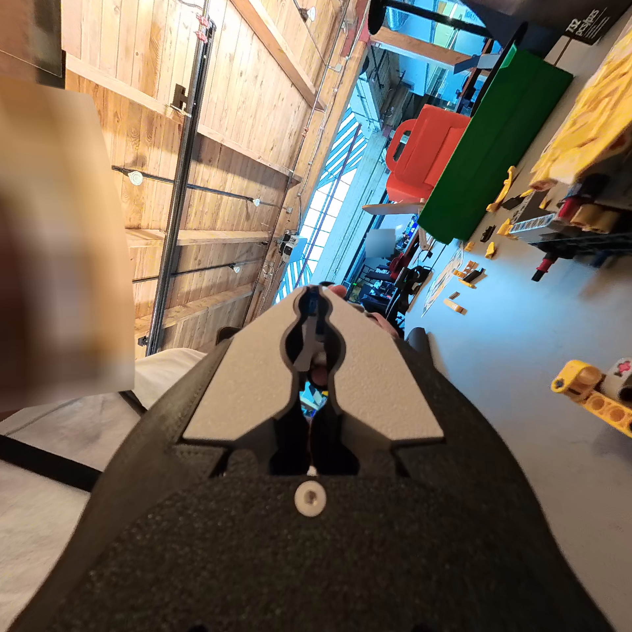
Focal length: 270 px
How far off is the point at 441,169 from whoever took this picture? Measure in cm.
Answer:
95.5
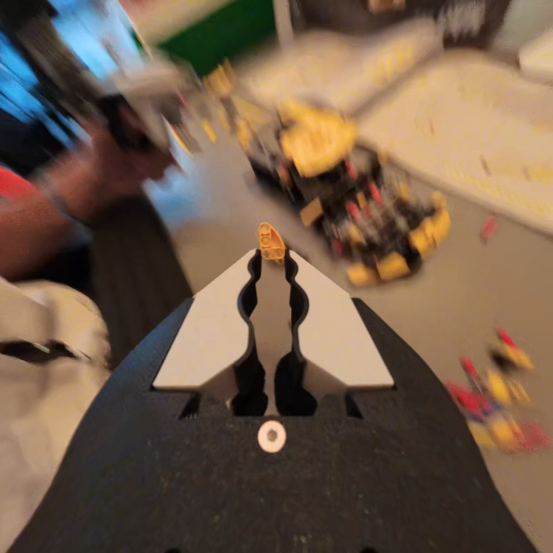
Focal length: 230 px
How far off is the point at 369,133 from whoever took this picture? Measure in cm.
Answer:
29.9
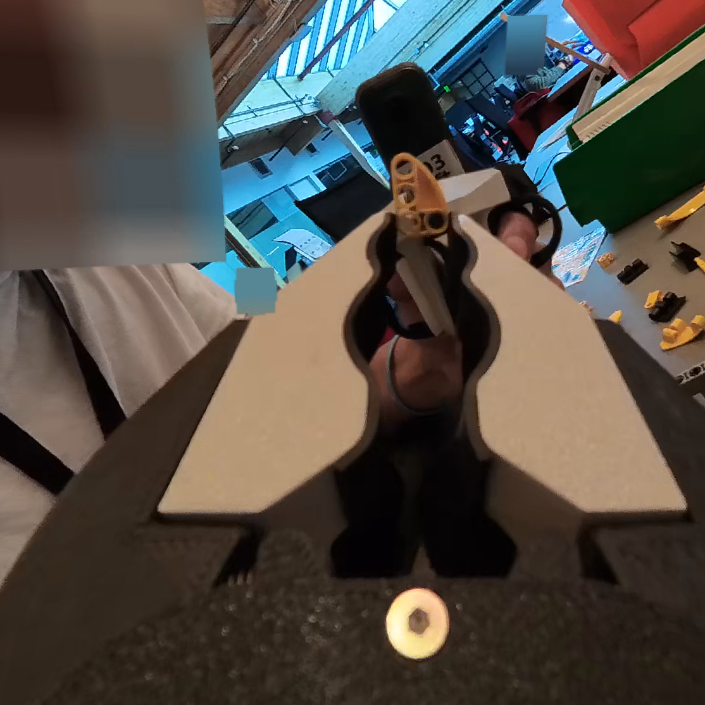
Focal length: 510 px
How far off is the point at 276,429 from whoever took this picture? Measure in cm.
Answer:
7.9
